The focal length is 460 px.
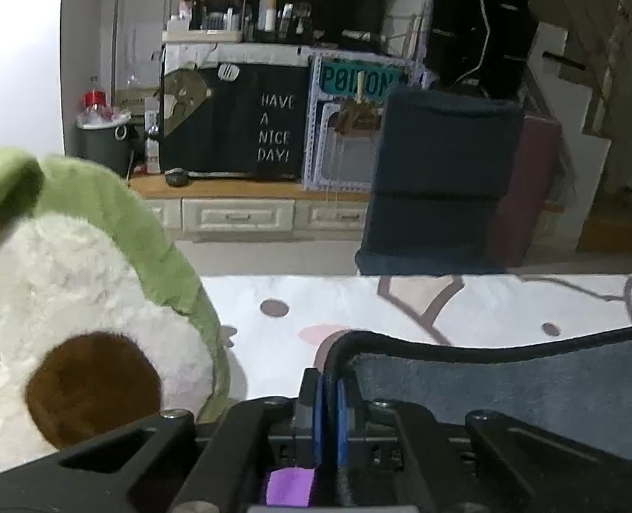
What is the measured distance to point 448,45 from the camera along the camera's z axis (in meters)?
1.639

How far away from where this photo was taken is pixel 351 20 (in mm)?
1966

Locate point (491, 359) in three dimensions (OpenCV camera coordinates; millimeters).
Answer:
(74, 44, 182)

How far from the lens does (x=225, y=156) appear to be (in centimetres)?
188.7

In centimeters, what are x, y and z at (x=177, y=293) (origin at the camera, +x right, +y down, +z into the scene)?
(-7.3, 1.9, 23.4)

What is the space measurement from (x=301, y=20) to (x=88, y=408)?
1.806 metres

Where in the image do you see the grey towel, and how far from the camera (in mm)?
[546,389], 189 mm

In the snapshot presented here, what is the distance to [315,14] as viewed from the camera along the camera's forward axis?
1923 mm

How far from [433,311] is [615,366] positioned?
21.1 centimetres

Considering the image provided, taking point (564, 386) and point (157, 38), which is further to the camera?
point (157, 38)

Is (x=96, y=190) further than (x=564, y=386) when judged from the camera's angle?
Yes

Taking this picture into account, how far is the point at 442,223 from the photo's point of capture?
113.9 cm

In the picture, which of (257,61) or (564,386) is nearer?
(564,386)

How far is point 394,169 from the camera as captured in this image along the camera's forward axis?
1.018 m

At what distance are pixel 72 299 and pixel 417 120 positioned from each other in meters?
0.899

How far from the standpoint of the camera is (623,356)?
0.197 meters

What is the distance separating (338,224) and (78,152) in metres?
1.200

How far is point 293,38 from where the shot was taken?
1709 millimetres
